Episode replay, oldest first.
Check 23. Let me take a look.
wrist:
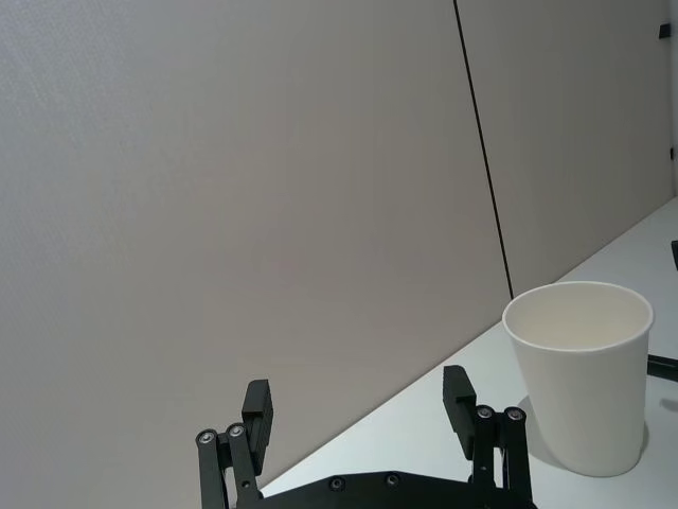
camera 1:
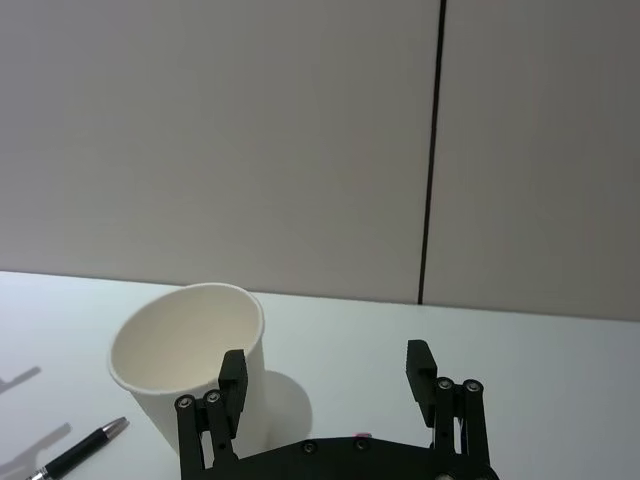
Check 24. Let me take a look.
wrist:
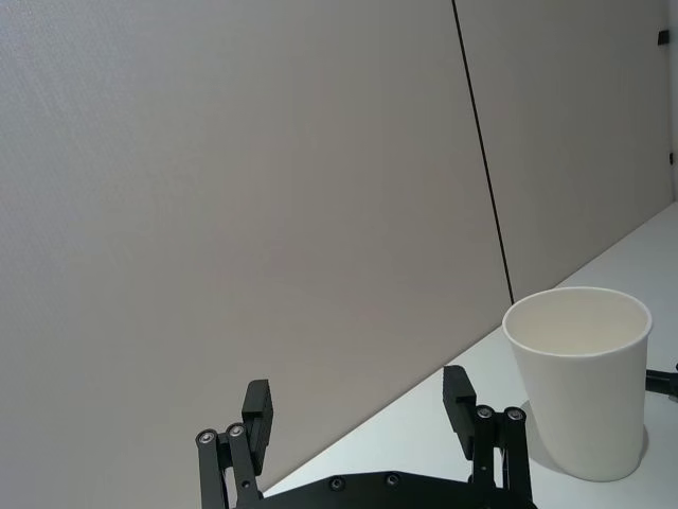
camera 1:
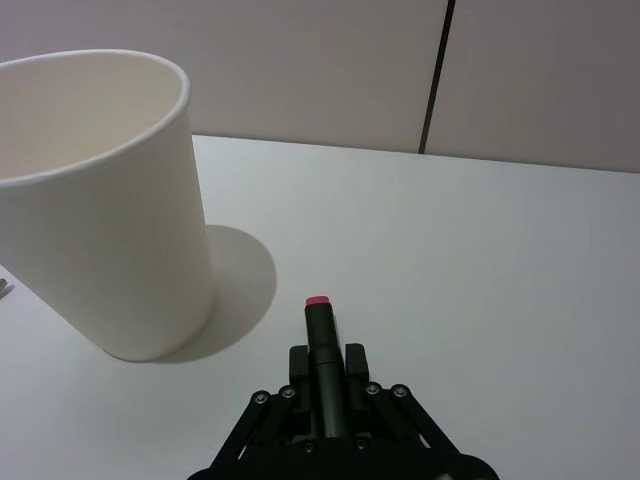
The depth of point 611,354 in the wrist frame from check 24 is 23.4 cm.
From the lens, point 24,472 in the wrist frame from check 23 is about 26.9 cm away.
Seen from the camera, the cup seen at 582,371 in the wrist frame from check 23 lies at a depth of 24.4 cm.
